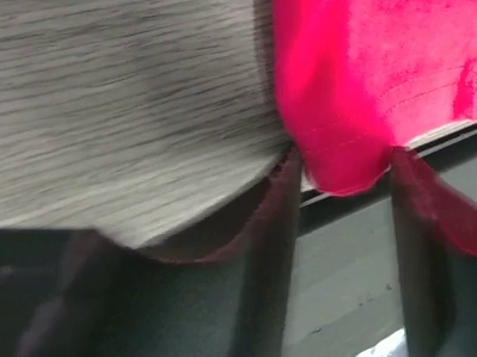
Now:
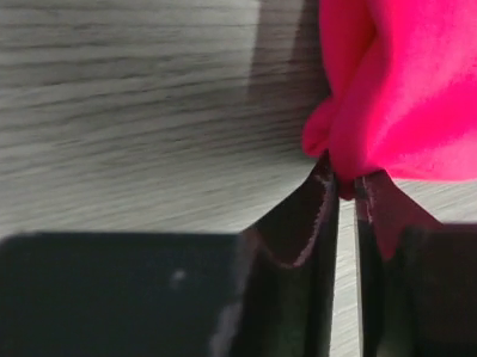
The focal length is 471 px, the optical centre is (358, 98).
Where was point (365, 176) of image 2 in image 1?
on the gripper
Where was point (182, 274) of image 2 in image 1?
on the gripper
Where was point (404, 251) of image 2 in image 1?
on the gripper
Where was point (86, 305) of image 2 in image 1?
on the gripper
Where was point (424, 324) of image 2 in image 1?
on the gripper
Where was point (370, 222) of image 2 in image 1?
on the gripper
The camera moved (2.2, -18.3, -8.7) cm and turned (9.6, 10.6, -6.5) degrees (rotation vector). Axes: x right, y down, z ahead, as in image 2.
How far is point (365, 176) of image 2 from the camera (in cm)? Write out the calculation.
Match in image 1: it moves with the camera, so can't triangulate
Estimated depth ~ 11.9 cm
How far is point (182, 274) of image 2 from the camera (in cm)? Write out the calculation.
Match in image 1: it moves with the camera, so can't triangulate
Estimated depth ~ 3.2 cm
